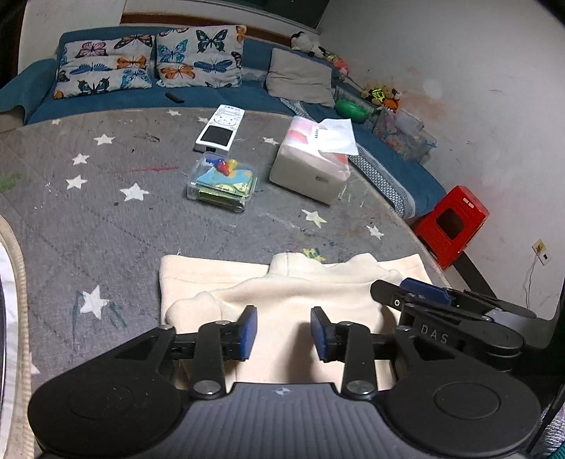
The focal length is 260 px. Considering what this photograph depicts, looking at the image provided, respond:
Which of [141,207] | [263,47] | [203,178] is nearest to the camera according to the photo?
[141,207]

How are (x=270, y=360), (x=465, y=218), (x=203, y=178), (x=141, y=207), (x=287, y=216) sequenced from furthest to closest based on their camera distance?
1. (x=465, y=218)
2. (x=287, y=216)
3. (x=203, y=178)
4. (x=141, y=207)
5. (x=270, y=360)

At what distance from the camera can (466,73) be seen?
4.142 feet

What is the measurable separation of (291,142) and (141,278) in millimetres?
215

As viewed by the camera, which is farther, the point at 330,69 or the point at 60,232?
the point at 330,69

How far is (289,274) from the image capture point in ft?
0.662

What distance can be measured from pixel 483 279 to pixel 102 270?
2.096 meters

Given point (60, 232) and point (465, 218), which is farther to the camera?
point (465, 218)

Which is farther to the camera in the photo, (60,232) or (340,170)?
(340,170)

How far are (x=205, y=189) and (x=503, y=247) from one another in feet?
6.457

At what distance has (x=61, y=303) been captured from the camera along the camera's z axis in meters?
0.134

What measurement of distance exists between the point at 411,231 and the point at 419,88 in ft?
6.606

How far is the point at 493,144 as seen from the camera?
50.22 inches

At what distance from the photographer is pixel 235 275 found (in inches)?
7.70

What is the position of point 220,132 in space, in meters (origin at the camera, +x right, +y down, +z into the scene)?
(-0.088, -0.160, 0.332)

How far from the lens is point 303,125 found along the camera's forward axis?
325 mm

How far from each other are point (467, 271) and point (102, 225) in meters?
2.085

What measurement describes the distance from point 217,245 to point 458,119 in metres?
2.063

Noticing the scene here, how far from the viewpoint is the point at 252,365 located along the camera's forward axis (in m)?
0.147

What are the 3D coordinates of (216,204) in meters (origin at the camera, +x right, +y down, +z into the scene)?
(-0.067, -0.043, 0.253)

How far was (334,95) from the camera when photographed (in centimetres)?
204.3

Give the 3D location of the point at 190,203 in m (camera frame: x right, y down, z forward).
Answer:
(-0.092, -0.044, 0.244)

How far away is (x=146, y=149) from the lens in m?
0.276
